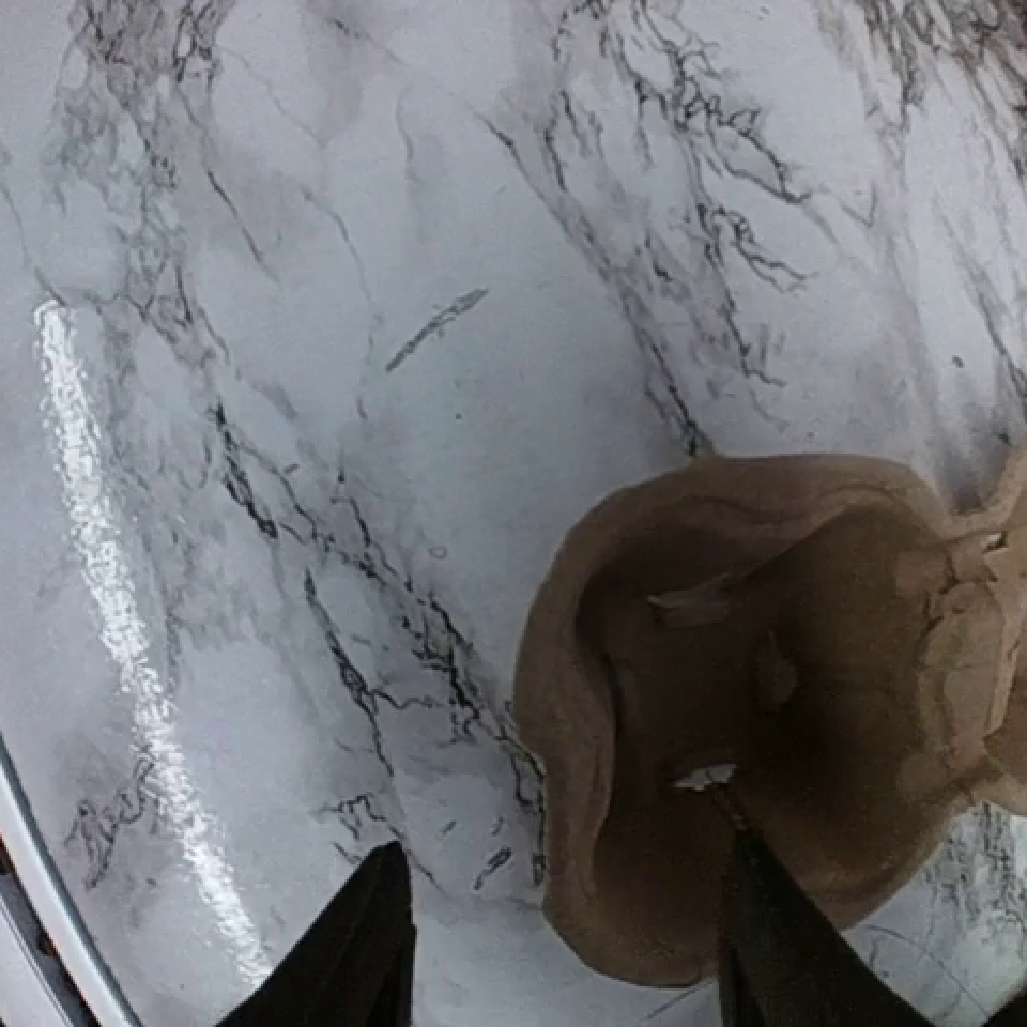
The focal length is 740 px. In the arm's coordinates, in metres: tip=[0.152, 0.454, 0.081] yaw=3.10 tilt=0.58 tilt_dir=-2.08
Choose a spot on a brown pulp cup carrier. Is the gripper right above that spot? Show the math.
Brown pulp cup carrier: at (897, 662)
Going straight down, the gripper lands at: (476, 758)
Error right in the picture ≈ 0.086 m
Error up in the picture ≈ 0.020 m
Picture right, in the arm's axes = (cos(yaw), sin(yaw)) = (cos(3.10), sin(3.10)) = (-0.999, 0.042)
Picture up, in the arm's axes = (-sin(yaw), cos(yaw)) = (-0.042, -0.999)
Move = error right × picture right + error up × picture up = 0.086 × (-0.999, 0.042) + 0.020 × (-0.042, -0.999) = (-0.087, -0.016) m
New position = tip + move = (0.152, 0.454) + (-0.087, -0.016) = (0.065, 0.438) m
Length of the move = √((-0.087)² + (-0.016)²) = 0.088 m
Lined up (within 0.02 m)? 0.088 ≥ 0.02, so no
